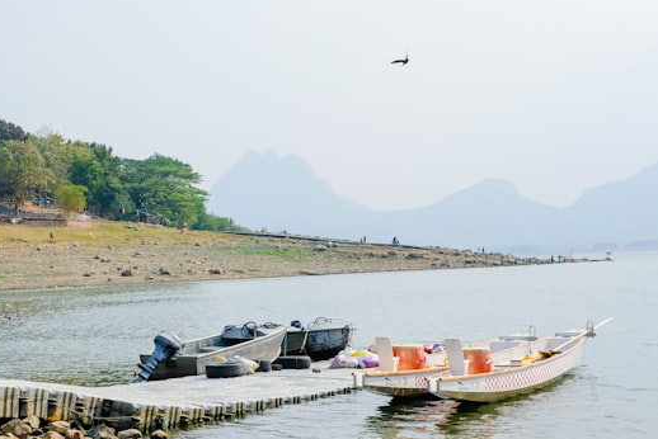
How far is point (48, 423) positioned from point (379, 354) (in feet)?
25.3

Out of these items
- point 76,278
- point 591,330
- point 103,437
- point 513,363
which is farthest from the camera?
point 76,278

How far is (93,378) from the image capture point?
24121 millimetres

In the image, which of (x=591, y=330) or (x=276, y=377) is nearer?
(x=276, y=377)

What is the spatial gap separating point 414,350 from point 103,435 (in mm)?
8486

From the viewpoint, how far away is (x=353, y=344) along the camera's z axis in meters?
33.7

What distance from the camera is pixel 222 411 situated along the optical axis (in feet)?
60.5

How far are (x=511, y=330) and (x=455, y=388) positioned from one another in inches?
903

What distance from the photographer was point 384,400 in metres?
20.3

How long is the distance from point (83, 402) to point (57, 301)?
1406 inches

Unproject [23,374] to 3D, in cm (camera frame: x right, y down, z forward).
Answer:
(-821, 419, 2429)

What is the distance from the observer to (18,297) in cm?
5253

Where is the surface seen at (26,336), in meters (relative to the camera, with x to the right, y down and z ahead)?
(-11.45, 4.44, 34.23)

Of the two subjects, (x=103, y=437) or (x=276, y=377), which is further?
(x=276, y=377)

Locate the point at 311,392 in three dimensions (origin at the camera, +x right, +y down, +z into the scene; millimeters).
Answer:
(-382, 3867, 20662)

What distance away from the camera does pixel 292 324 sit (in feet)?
96.7

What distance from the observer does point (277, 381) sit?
878 inches

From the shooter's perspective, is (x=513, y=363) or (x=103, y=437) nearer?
(x=103, y=437)

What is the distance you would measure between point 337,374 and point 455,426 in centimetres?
566

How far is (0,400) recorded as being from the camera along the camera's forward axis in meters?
16.0

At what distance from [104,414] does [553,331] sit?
2778cm

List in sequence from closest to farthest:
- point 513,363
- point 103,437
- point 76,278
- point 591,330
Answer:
1. point 103,437
2. point 513,363
3. point 591,330
4. point 76,278

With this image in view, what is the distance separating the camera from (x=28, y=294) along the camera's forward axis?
180ft
